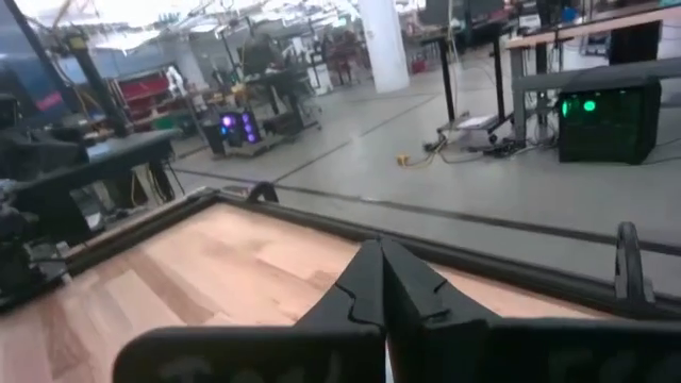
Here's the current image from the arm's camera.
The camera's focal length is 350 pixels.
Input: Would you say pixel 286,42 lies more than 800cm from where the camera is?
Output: No.
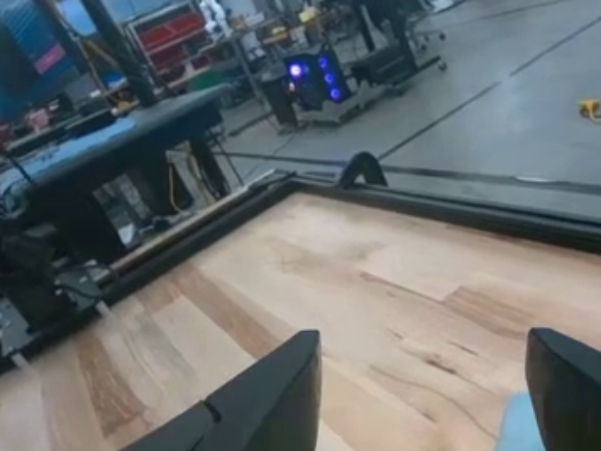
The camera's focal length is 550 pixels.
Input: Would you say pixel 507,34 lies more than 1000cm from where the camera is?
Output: No.
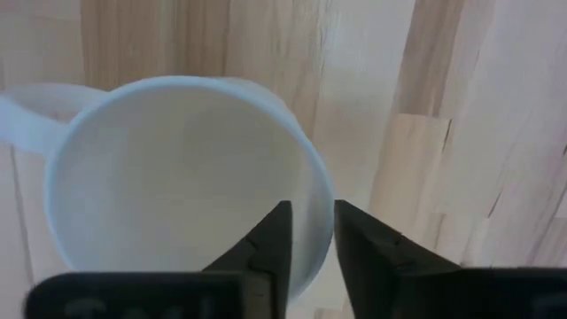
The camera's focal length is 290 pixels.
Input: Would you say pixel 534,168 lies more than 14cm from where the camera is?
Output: Yes.
